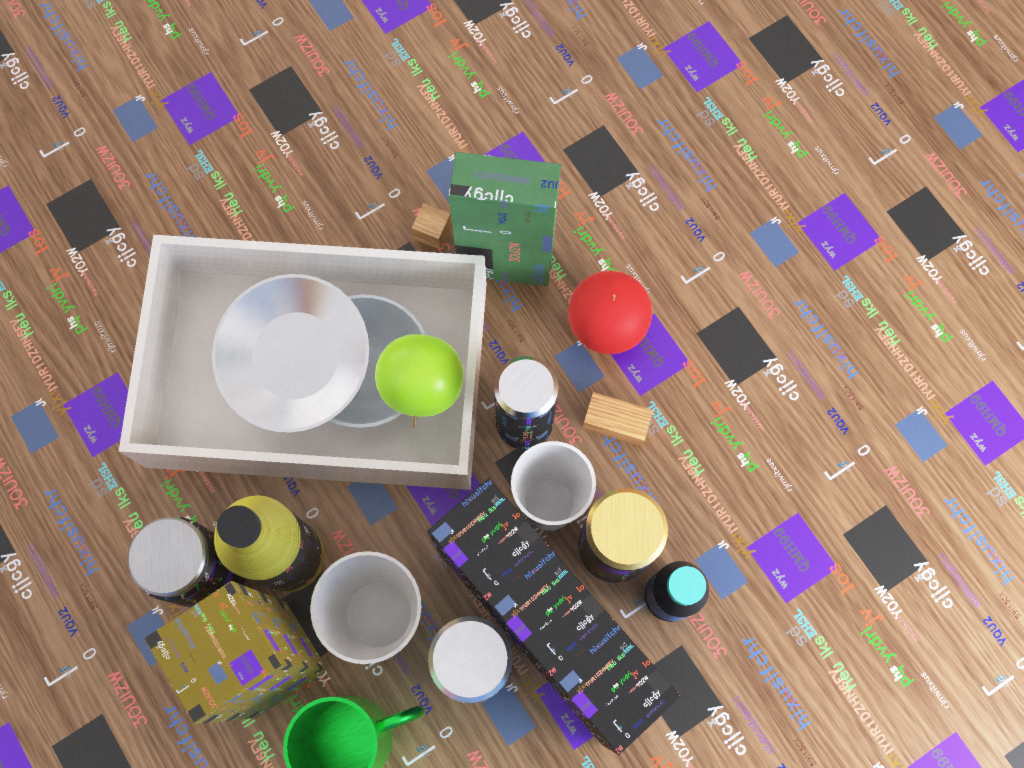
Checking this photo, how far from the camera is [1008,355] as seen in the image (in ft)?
3.541

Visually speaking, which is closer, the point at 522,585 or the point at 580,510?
the point at 522,585

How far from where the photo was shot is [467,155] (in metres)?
0.930

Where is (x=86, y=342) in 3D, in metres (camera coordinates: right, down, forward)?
(-0.404, -0.039, 1.083)

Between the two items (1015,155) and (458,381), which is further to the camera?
(1015,155)

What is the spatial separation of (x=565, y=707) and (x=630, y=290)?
37.2 cm

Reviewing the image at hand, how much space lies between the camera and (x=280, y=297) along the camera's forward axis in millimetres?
1022

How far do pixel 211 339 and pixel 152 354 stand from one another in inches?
2.69

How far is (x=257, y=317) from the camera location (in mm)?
1024

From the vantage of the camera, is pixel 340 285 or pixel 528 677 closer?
pixel 528 677

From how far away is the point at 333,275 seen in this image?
1.080 metres

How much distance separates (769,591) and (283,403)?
0.465 meters

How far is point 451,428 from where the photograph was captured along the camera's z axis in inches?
41.65

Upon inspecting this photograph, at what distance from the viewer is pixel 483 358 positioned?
1078mm

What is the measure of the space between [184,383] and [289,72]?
0.337 metres

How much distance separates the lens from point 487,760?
0.985 m

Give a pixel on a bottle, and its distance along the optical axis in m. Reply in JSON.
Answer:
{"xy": [268, 544], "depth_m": 0.868}

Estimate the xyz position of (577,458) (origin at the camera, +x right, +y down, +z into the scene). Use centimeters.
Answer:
(5.5, 6.2, 95.3)
